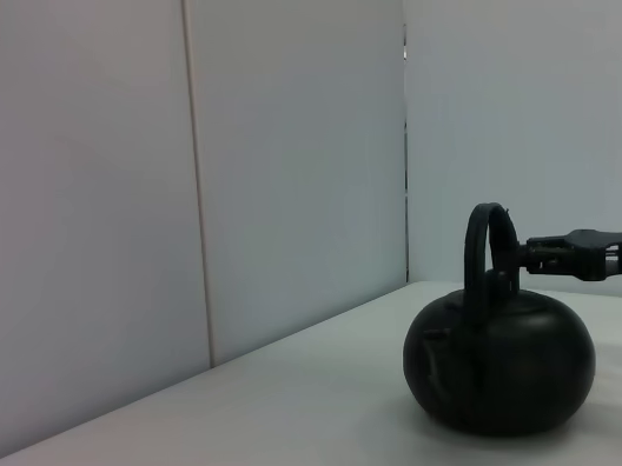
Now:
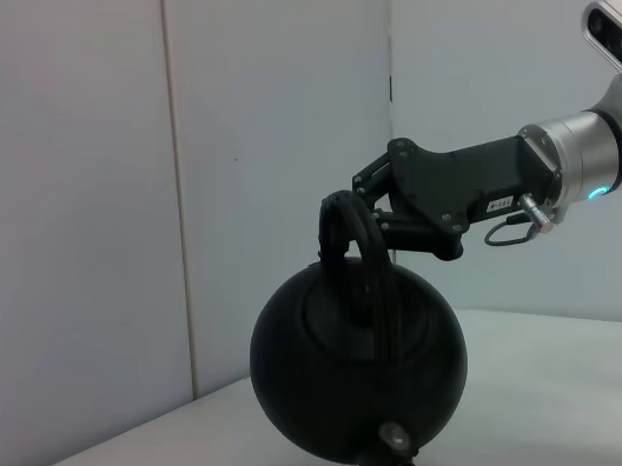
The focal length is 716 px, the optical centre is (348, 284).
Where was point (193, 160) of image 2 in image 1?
[211, 135]
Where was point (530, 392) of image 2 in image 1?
hidden
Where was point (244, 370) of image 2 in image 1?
[258, 341]
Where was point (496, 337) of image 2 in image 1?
hidden
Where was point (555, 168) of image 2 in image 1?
moved
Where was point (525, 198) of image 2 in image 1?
moved
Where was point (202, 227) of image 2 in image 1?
[219, 201]
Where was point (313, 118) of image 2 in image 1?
[328, 94]
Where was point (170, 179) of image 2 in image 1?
[188, 153]
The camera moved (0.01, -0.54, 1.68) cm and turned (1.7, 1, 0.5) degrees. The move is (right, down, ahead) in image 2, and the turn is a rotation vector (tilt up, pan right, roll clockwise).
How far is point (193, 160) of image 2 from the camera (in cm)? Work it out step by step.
In image 1: (211, 135)
Lens distortion: small
Corrected for the turn = (211, 135) rotated by (-1.7, -1, -0.5) degrees = (198, 158)
Parallax in x = 198 - 193 = 5 px, too small to triangulate
Depth by eye ~ 62.3 cm
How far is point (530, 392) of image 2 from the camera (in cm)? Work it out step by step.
In image 1: hidden, so can't triangulate
Depth by eye ~ 62.3 cm
